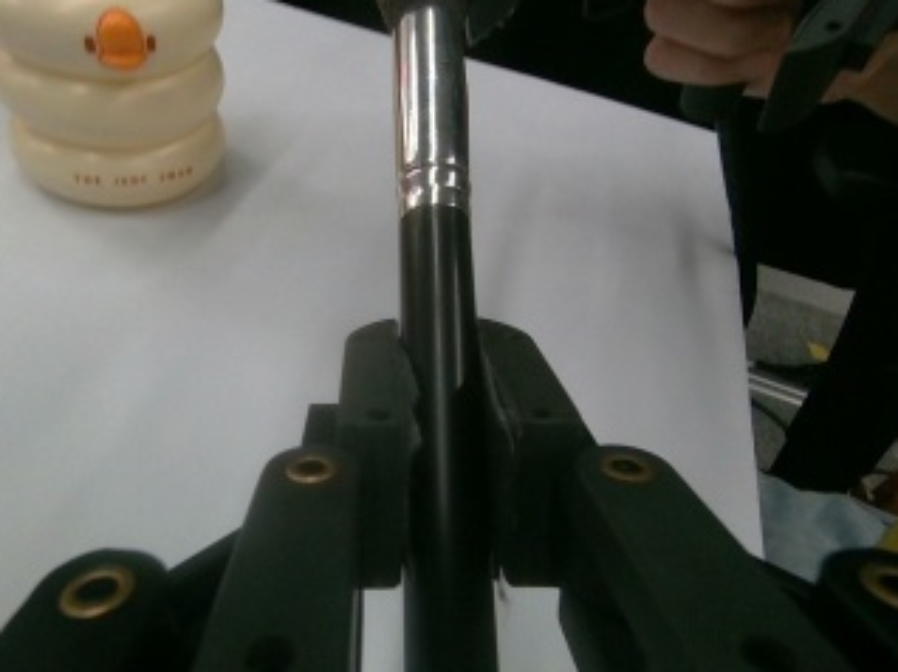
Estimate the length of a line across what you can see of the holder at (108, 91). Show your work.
Physical span ≈ 9.0 cm
Edge pixels: (4, 101), (218, 101)
Apparent span = 218 − 4 = 214 px
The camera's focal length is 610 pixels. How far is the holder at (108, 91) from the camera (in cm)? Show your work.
Depth = focal length × physical span / apparent span = 610 × 9.0 / 214 = 25.7 cm
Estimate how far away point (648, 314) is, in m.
0.307
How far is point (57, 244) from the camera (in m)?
0.274
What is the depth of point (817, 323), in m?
1.435
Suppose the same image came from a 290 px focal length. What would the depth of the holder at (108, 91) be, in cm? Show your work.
Depth = focal length × physical span / apparent span = 290 × 9.0 / 214 = 12.2 cm
